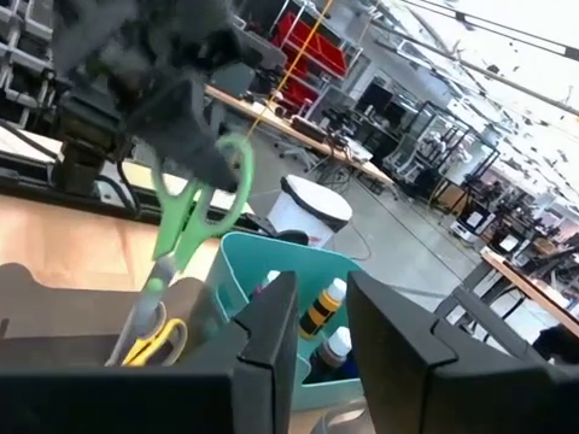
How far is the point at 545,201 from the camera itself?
4.77 meters

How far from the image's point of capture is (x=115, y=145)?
0.50 meters

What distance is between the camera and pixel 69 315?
351 millimetres

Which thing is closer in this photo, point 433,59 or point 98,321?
point 98,321

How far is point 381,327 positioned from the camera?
7.7cm

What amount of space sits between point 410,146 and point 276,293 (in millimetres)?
5655

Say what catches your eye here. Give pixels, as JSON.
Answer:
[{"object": "blades", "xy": [156, 283]}]

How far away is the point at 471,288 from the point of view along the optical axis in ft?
8.70

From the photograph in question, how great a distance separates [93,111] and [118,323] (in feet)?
0.86

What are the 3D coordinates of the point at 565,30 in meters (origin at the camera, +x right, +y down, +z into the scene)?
(2.654, -1.797, 3.758)

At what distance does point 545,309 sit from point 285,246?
2186 millimetres

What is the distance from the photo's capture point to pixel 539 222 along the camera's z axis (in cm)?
483.3

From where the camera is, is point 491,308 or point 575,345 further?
point 491,308

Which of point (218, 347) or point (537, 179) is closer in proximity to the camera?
point (218, 347)

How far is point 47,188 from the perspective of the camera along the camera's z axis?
1.628ft

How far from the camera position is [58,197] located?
1.649 feet

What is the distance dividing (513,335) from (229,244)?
2445mm

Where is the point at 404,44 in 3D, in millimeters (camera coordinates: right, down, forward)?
(1535, -2315, 5205)
